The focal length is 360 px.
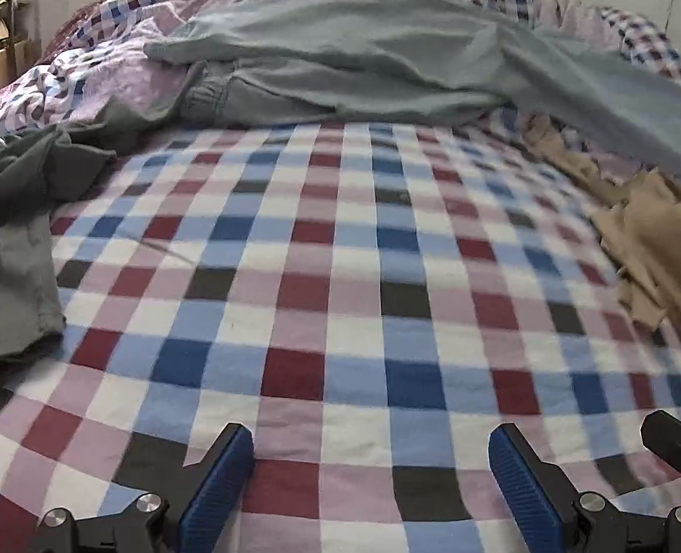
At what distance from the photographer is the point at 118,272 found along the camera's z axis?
0.18m

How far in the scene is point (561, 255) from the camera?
22.7cm

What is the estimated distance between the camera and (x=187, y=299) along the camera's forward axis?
0.557 ft

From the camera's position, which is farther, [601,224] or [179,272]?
[601,224]

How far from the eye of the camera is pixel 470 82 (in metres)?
0.43

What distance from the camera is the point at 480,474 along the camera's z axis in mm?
111

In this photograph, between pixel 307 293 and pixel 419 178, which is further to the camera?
pixel 419 178

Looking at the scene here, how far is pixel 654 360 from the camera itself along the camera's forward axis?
0.17 metres

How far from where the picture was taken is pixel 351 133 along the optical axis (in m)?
0.34

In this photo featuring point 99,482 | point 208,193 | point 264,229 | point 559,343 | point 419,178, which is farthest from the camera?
point 419,178

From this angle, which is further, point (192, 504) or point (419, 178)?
point (419, 178)

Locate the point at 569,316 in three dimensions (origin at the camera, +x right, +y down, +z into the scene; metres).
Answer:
(0.136, 0.019, 0.182)

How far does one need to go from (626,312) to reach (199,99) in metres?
0.44

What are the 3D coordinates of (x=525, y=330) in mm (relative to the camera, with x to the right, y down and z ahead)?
(97, 26, 171)

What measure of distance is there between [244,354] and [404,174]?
196 mm

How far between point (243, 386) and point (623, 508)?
0.17m

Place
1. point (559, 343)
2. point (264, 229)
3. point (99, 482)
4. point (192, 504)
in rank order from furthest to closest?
1. point (264, 229)
2. point (559, 343)
3. point (99, 482)
4. point (192, 504)

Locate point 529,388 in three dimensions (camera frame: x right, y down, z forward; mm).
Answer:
(89, 50, 147)

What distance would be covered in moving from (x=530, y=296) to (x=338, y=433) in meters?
0.14

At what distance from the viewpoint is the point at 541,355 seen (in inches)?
6.33

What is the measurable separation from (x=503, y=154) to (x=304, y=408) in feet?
1.25

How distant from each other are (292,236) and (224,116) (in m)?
0.23

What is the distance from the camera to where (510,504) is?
0.269ft
